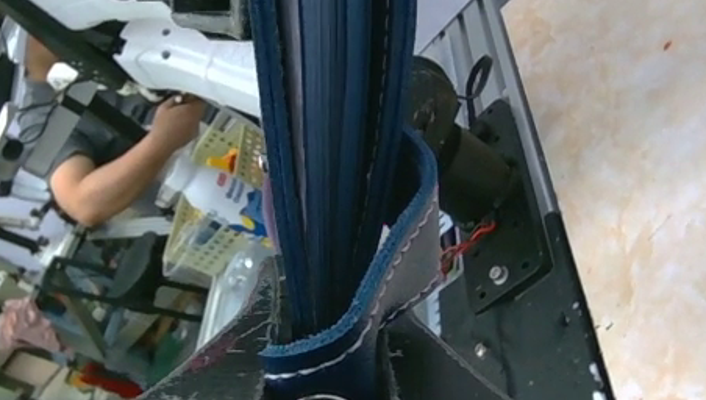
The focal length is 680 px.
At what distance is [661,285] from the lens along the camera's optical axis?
370 millimetres

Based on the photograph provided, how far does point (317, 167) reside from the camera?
9.4 centimetres

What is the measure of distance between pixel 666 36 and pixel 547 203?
14.1 centimetres

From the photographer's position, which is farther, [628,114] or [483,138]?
[483,138]

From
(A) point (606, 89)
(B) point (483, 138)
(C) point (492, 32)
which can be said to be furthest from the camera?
(C) point (492, 32)

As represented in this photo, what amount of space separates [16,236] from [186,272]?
2235 millimetres

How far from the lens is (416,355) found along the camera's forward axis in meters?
0.092

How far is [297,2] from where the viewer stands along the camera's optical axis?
8.5cm

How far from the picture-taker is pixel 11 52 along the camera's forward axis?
67.1 centimetres

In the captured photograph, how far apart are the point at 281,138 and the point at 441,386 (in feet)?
0.126

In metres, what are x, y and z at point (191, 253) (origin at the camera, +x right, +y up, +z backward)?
(-0.232, -0.077, -0.977)

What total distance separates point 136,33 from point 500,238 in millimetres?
307

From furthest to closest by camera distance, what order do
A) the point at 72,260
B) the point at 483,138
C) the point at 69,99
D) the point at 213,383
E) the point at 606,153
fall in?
the point at 72,260 → the point at 69,99 → the point at 483,138 → the point at 606,153 → the point at 213,383

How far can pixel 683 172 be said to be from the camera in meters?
0.394

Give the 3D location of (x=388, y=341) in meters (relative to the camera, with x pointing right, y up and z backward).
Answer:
(0.005, -0.020, -0.097)

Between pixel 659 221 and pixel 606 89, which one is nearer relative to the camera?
pixel 659 221

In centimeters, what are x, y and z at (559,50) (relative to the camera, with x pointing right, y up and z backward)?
(17.4, 12.5, -56.2)

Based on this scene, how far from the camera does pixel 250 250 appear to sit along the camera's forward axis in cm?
92.9

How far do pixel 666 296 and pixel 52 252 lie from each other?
288.4cm

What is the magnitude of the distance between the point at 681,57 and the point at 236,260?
2.174 ft

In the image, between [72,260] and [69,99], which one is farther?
[72,260]

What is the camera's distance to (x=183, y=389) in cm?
8.0

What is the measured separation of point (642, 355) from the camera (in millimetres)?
360
